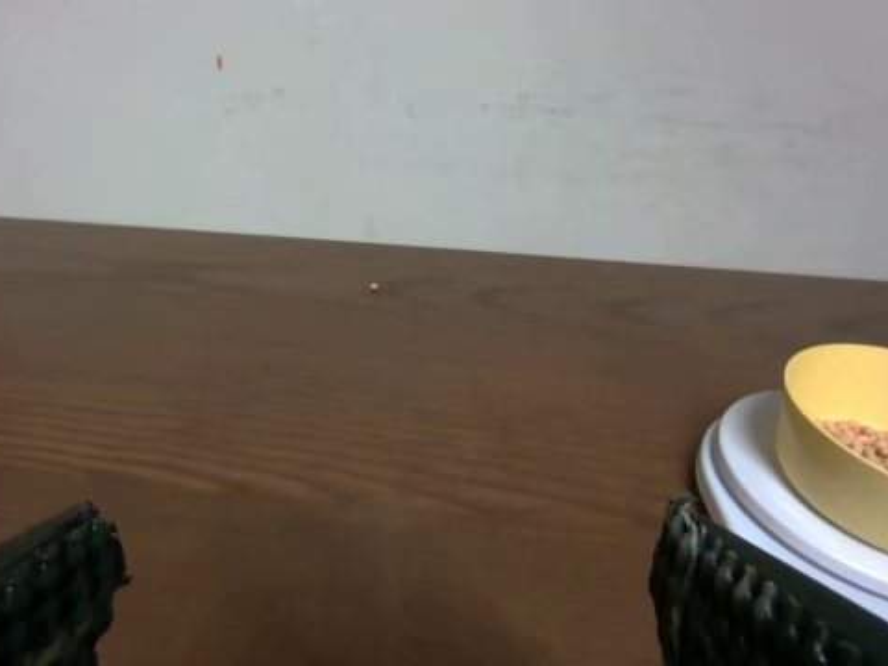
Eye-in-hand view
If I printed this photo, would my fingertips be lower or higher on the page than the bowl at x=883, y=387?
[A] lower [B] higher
A
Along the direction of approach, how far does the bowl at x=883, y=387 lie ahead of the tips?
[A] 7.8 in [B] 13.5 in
A
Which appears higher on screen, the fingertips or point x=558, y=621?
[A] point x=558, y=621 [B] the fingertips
B
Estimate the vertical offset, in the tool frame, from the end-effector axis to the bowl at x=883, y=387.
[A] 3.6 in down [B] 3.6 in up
A
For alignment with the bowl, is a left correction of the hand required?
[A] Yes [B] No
B
